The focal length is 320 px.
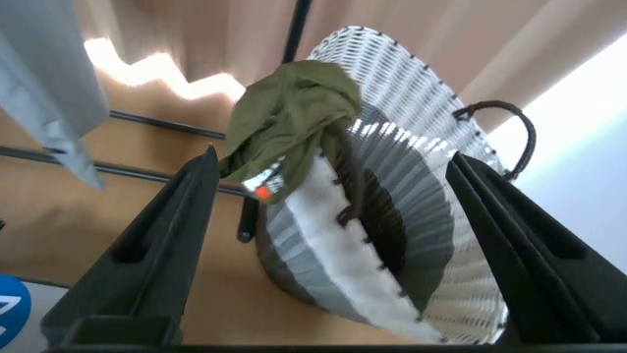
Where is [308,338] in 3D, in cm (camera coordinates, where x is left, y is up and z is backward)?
(1.1, -36.4, -71.2)

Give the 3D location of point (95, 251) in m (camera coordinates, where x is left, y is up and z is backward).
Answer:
(0.448, -0.154, -0.649)

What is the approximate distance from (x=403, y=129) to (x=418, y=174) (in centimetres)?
10.1

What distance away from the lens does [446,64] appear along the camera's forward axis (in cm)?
84.1

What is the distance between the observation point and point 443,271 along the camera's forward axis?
0.56 m

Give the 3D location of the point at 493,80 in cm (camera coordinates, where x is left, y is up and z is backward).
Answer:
(-49.8, 26.5, -87.5)

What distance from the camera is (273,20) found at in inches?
28.21

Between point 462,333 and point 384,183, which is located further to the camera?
point 384,183

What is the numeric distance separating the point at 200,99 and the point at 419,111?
1.820ft

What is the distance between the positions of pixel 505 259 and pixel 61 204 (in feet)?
2.66

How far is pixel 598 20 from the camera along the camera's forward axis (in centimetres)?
69.0

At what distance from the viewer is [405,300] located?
1.150 ft

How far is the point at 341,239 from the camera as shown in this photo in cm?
39.2

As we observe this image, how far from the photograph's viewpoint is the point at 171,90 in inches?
32.42

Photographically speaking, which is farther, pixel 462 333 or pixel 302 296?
pixel 302 296

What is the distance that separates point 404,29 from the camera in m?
0.74

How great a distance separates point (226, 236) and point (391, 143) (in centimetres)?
43.2

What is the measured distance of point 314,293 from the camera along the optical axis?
568mm

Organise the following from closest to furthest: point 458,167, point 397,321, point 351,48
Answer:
point 458,167, point 397,321, point 351,48

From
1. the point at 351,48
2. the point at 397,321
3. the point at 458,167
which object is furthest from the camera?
the point at 351,48

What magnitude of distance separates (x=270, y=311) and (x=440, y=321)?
379 mm

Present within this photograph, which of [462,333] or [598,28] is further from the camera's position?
[598,28]

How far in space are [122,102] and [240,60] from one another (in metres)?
0.31
